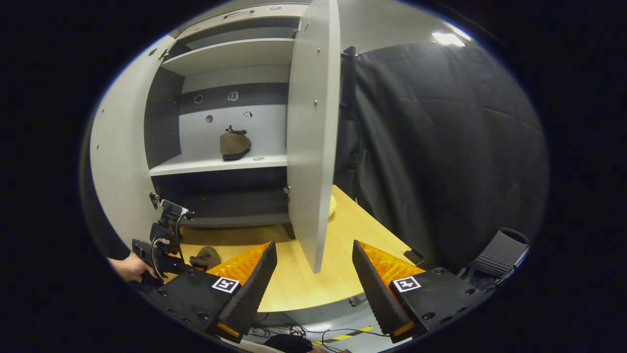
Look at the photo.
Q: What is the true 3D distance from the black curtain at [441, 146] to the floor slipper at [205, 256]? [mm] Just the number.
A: 1089
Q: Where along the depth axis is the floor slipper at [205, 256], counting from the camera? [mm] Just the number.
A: 323
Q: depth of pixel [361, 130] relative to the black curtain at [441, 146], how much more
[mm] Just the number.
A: 507
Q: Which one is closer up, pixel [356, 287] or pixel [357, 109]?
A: pixel [356, 287]
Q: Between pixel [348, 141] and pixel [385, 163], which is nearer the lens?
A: pixel [385, 163]
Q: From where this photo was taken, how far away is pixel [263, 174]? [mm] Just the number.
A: 687
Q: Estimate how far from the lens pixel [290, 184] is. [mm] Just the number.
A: 417
